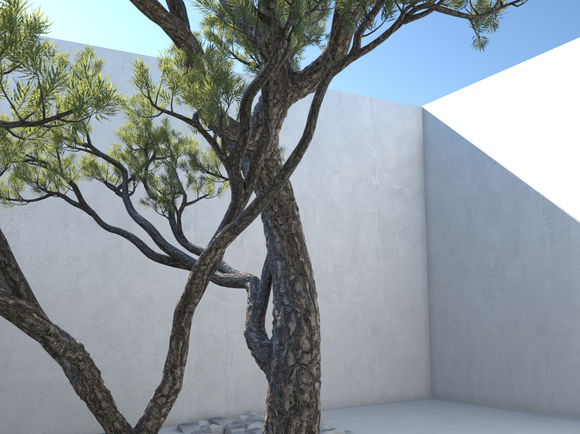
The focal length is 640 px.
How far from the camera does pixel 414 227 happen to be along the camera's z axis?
5954 millimetres

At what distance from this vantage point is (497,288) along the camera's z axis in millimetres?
5215

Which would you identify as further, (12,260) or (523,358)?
(523,358)

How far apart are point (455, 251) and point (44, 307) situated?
3.44m

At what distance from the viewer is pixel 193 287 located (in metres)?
1.46

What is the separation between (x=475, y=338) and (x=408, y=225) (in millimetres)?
1199

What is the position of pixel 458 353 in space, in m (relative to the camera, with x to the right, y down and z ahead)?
(1.48, 1.20, 5.53)

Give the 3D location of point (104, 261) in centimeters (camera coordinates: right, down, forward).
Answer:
(-131, 31, 449)

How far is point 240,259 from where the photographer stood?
502 cm

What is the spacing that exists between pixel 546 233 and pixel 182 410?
10.0 ft

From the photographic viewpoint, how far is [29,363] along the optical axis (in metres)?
4.14

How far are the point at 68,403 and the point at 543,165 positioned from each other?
3.89 meters

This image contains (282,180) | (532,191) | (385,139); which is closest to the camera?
(282,180)

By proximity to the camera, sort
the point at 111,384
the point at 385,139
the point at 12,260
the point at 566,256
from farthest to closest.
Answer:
the point at 385,139 → the point at 566,256 → the point at 111,384 → the point at 12,260

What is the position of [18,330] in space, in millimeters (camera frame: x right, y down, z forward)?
(-1794, 750, 4140)

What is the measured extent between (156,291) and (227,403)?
3.37 ft

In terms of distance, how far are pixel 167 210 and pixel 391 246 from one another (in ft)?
12.0

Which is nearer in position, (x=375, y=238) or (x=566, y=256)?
(x=566, y=256)

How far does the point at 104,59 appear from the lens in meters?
4.72

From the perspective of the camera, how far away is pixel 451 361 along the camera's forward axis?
560cm

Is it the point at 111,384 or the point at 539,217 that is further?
the point at 539,217

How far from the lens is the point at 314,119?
1.32 m

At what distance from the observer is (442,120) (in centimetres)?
594
